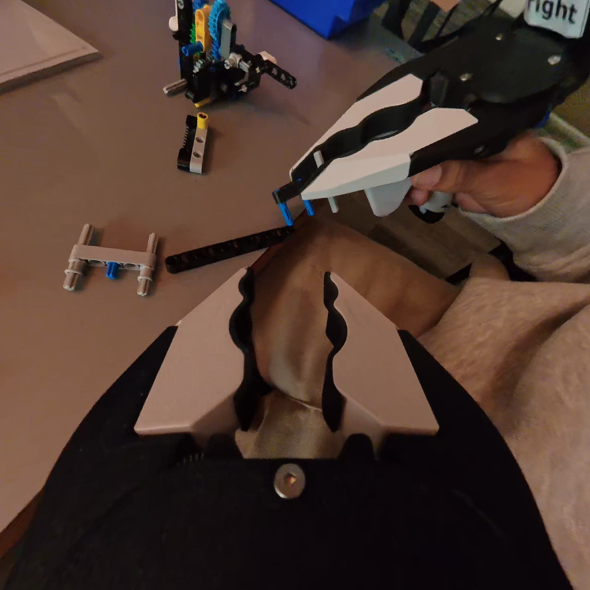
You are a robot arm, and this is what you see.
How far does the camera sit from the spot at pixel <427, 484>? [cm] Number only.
4.9

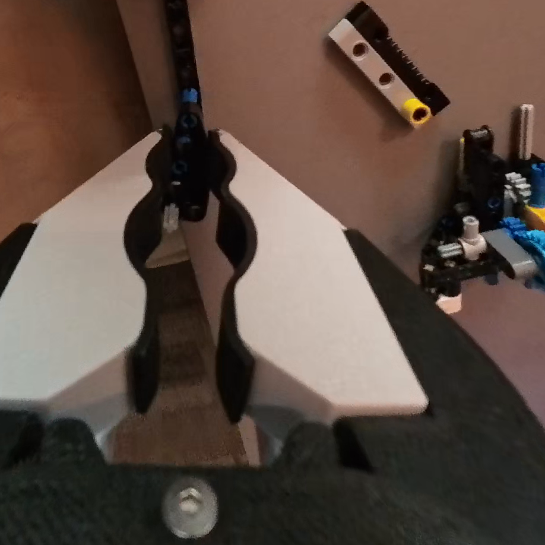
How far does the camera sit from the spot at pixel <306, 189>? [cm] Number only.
21.0

